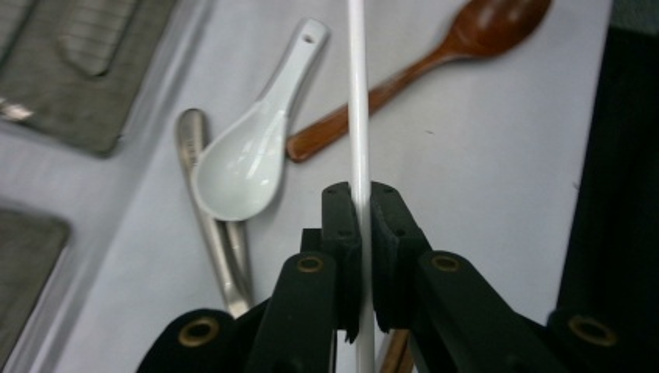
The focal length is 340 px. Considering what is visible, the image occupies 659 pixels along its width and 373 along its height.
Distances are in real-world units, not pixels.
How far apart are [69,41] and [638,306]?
0.329 metres

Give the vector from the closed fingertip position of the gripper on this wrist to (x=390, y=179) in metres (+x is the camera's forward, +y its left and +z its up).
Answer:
(0.079, -0.025, 0.010)

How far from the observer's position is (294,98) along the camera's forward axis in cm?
19.6

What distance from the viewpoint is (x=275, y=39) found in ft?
0.694

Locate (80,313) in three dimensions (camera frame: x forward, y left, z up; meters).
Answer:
(0.179, 0.133, -0.068)

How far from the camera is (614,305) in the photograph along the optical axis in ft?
0.668

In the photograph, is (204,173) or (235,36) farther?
(235,36)

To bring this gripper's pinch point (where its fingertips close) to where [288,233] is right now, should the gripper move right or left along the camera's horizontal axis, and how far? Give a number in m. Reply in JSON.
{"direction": "left", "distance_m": 0.032}

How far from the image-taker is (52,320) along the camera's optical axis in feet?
0.585

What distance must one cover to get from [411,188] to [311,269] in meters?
0.132

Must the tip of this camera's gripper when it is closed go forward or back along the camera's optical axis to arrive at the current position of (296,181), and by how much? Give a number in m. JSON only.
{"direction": "forward", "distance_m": 0.080}

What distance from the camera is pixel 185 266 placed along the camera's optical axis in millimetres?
183

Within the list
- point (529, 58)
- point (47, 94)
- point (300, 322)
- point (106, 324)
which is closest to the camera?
point (300, 322)

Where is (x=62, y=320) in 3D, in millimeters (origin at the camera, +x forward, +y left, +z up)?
(178, 141, -72)

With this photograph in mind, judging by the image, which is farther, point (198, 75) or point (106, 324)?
point (198, 75)

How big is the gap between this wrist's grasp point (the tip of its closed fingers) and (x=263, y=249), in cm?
9.0

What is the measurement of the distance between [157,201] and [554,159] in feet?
0.751

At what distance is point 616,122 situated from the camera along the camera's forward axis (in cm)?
24.3

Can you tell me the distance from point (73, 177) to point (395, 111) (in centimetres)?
19.3

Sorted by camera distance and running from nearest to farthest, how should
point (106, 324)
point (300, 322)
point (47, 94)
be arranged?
point (300, 322), point (47, 94), point (106, 324)

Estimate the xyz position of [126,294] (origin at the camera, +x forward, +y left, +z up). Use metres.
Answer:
(0.181, 0.109, -0.059)

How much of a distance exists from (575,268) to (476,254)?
3.38 inches

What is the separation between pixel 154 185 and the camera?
0.193 metres

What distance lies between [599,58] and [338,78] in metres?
0.162

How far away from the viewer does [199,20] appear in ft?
0.706

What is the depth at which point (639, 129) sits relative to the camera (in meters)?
0.240

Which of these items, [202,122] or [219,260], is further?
[202,122]
